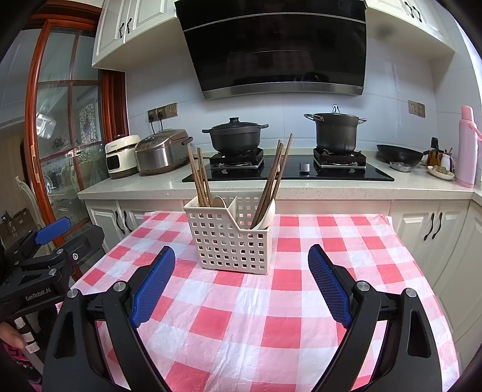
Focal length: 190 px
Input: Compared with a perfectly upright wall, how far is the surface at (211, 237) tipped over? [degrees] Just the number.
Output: 2
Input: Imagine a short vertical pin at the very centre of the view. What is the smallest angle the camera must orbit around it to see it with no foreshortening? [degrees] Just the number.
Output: 21
